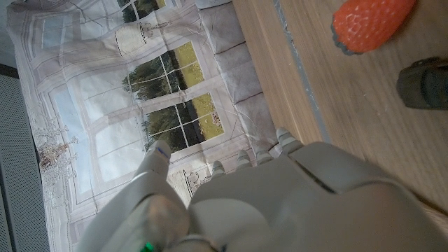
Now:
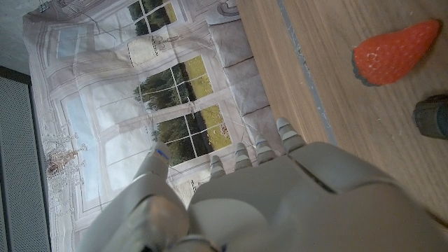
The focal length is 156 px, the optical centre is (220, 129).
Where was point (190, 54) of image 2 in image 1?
[179, 41]
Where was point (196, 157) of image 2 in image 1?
[187, 146]
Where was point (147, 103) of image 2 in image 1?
[136, 94]
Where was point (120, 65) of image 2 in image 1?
[107, 54]
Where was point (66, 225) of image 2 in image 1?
[61, 217]
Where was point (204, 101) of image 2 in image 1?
[195, 90]
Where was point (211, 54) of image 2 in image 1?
[202, 40]
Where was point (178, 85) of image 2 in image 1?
[168, 74]
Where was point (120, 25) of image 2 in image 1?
[107, 12]
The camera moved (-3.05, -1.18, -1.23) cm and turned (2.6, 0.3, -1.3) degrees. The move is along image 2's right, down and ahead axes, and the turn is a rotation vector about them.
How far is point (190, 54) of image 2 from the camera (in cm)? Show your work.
Match in image 1: (179, 41)
Lens distortion: small, but non-square pixels can throw off triangulation
Depth ≈ 60.7 cm
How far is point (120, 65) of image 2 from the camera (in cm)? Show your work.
Match in image 1: (107, 54)
Lens distortion: small, but non-square pixels can throw off triangulation
Depth ≈ 61.9 cm
